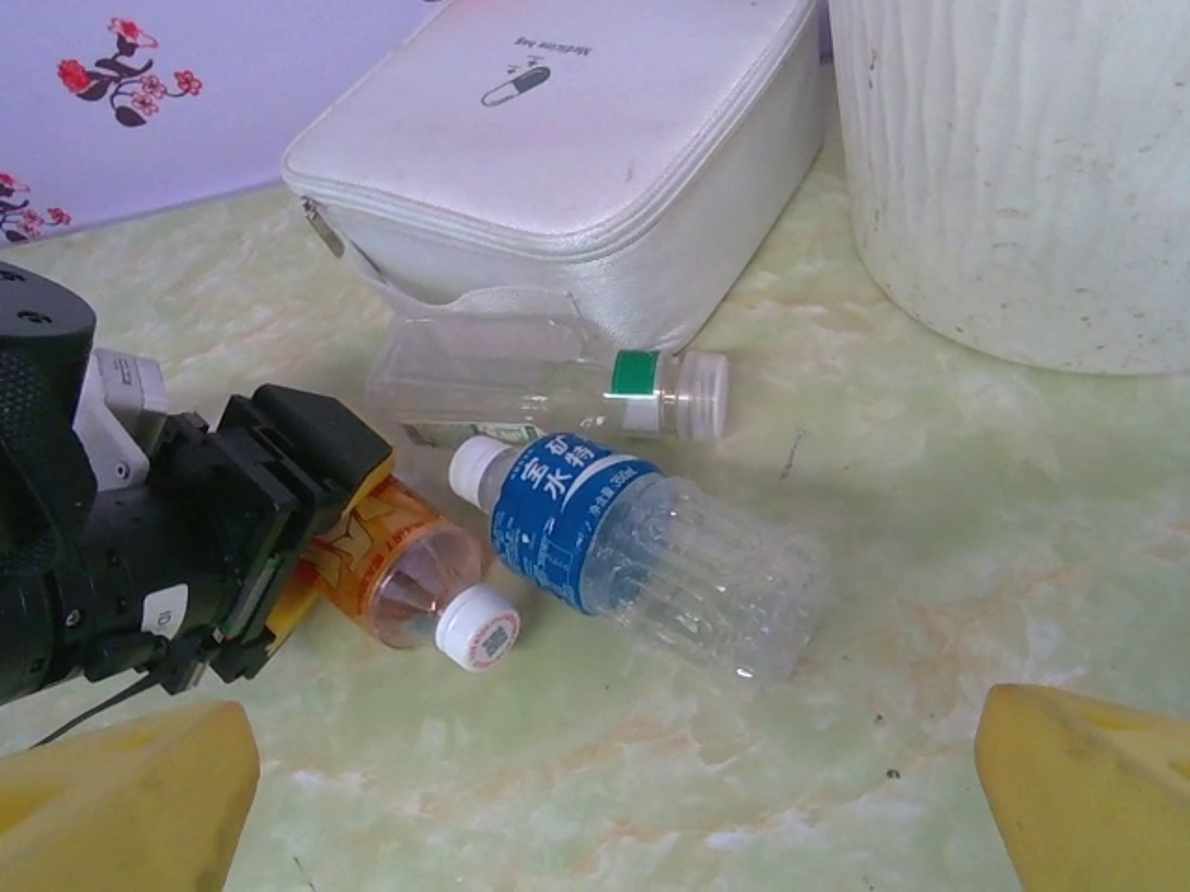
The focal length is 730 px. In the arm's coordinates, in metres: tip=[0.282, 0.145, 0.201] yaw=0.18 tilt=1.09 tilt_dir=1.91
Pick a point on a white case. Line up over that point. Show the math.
White case: at (558, 168)
Where the gripper would land: (782, 877)
Error right in the picture ≈ -0.045 m
Error up in the picture ≈ 0.270 m
Picture right, in the arm's axes = (cos(yaw), sin(yaw)) = (cos(0.18), sin(0.18)) = (0.984, 0.179)
Picture up, in the arm's axes = (-sin(yaw), cos(yaw)) = (-0.179, 0.984)
Move = error right × picture right + error up × picture up = -0.045 × (0.984, 0.179) + 0.270 × (-0.179, 0.984) = (-0.093, 0.258) m
Target = tip + move = (0.282, 0.145) + (-0.093, 0.258) = (0.189, 0.403) m
Distance to move = √((-0.093)² + 0.258²) = 0.274 m
Lined up already (within 0.02 m)? 0.274 ≥ 0.02, so no
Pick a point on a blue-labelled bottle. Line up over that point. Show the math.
Blue-labelled bottle: at (633, 539)
Where the gripper would land: (782, 877)
Error right in the picture ≈ -0.033 m
Error up in the picture ≈ 0.108 m
Picture right, in the arm's axes = (cos(yaw), sin(yaw)) = (cos(0.18), sin(0.18)) = (0.984, 0.179)
Picture up, in the arm's axes = (-sin(yaw), cos(yaw)) = (-0.179, 0.984)
Move = error right × picture right + error up × picture up = -0.033 × (0.984, 0.179) + 0.108 × (-0.179, 0.984) = (-0.052, 0.100) m
Target = tip + move = (0.282, 0.145) + (-0.052, 0.100) = (0.230, 0.245) m
Distance to move = √((-0.052)² + 0.100²) = 0.113 m
Lined up already (within 0.02 m)? 0.113 ≥ 0.02, so no
